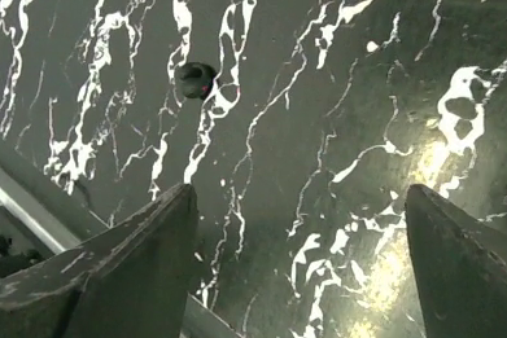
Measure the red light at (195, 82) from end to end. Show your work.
Physical size ≈ 2.6 cm
Endpoints: (195, 62), (195, 99)
Size in pixels = 99 − 62 = 37 px
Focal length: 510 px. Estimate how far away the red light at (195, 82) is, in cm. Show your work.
Distance from the camera = focal length × physical size / size in pixels = 510 × 2.6 / 37 = 35.8 cm
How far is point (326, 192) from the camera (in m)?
0.294
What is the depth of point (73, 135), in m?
0.432
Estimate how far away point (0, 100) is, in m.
0.503
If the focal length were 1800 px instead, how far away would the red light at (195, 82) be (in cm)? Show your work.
Distance from the camera = focal length × physical size / size in pixels = 1800 × 2.6 / 37 = 126.5 cm
